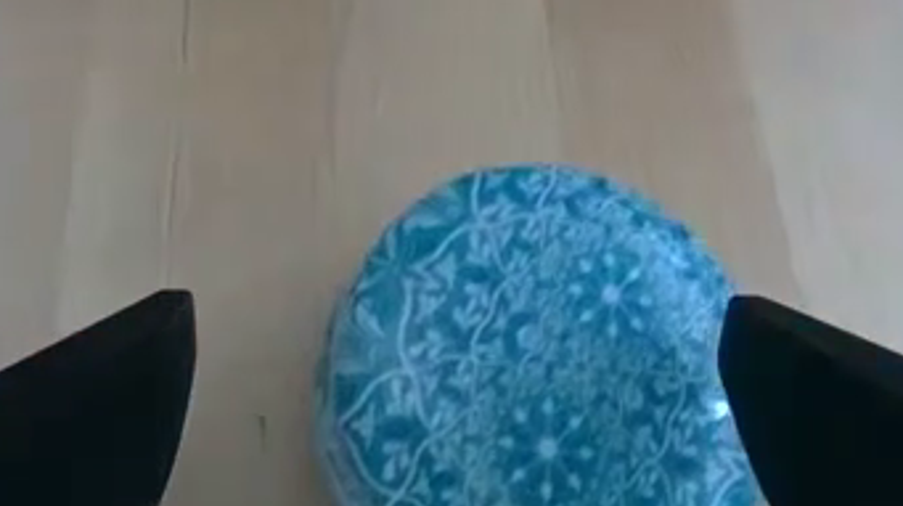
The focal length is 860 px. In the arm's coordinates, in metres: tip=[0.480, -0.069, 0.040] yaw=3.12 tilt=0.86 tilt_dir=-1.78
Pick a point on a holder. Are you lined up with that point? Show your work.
Holder: pixel (541, 398)
Going straight down, the gripper lands at: (429, 359)
Offset right in the image ≈ 0.016 m
Offset up in the image ≈ -0.005 m
Image right, in the arm's axes = (cos(yaw), sin(yaw)) = (cos(3.12), sin(3.12)) = (-1.000, 0.022)
Image up, in the arm's axes = (-sin(yaw), cos(yaw)) = (-0.022, -1.000)
Move = offset right * image right + offset up * image up = 0.016 * (-1.000, 0.022) + (-0.005) * (-0.022, -1.000) = (-0.016, 0.005) m
Goal = tip + move = (0.480, -0.069) + (-0.016, 0.005) = (0.464, -0.064) m
Distance to move = sqrt((-0.016)^2 + 0.005^2) = 0.017 m
Lined up (within 0.02 m)? 0.017 < 0.02, so yes
